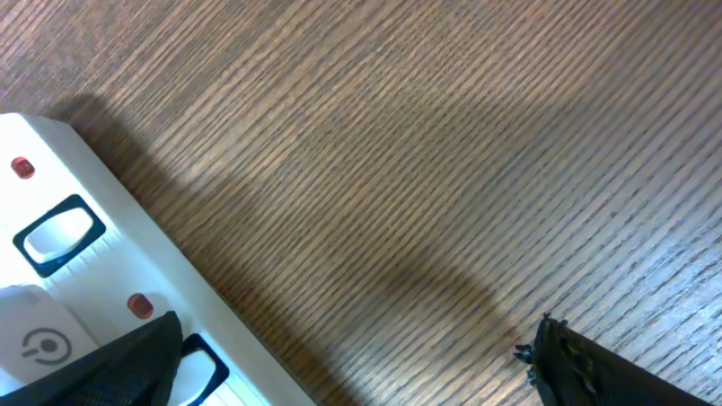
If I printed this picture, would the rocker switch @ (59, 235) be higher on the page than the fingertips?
yes
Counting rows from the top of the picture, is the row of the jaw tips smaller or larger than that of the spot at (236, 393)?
smaller
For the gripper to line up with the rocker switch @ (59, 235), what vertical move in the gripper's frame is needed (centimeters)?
up: 2.0 centimetres
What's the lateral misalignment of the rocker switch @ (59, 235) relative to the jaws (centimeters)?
left: 8.4 centimetres
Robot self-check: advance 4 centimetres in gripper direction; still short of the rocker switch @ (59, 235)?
no
